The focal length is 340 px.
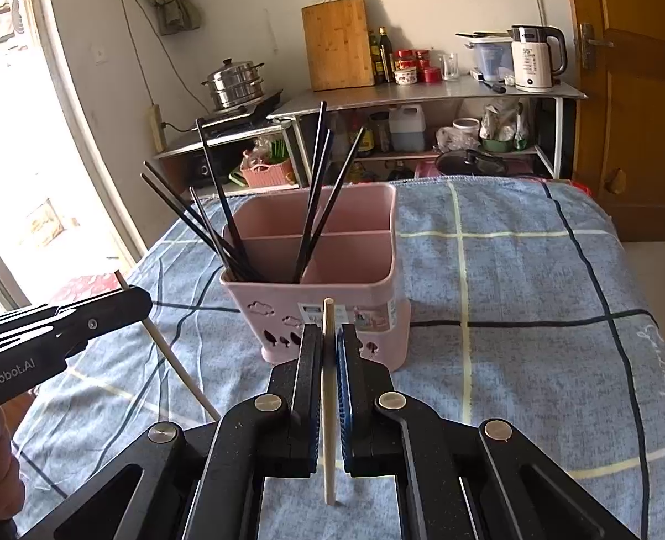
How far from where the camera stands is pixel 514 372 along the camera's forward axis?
0.259 metres

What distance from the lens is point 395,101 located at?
3.456 ft

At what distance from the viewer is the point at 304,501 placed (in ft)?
0.713

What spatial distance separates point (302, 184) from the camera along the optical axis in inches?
53.73

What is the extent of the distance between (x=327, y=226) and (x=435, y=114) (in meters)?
1.387

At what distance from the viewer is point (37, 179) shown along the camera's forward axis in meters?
2.394

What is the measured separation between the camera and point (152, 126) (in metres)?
1.337

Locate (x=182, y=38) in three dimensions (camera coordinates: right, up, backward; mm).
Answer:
(-820, 1254, -1409)

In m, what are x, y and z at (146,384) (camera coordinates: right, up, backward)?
(-0.214, -0.136, -0.337)

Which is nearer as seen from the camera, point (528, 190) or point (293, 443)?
point (293, 443)

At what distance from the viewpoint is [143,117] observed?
130.0cm

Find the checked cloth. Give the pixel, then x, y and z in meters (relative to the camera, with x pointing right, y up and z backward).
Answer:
(520, 321), at (0.186, -0.053, -0.298)

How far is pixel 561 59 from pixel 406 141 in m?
0.802

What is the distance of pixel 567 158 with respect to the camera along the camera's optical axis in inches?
43.12

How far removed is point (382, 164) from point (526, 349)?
1.461 m

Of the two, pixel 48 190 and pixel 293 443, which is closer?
pixel 293 443

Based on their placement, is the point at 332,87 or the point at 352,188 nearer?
the point at 352,188

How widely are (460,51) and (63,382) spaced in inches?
67.75
